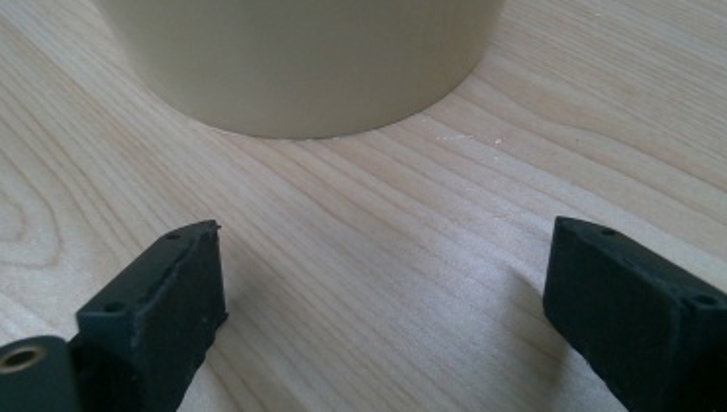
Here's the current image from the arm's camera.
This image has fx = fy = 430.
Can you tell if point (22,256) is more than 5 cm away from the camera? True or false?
true

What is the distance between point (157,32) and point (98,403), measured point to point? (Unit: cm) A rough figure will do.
8 cm

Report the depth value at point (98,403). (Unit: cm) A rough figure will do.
5 cm

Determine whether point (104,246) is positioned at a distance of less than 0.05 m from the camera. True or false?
false

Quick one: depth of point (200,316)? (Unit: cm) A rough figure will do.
7 cm

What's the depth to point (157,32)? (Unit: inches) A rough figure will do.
4 in

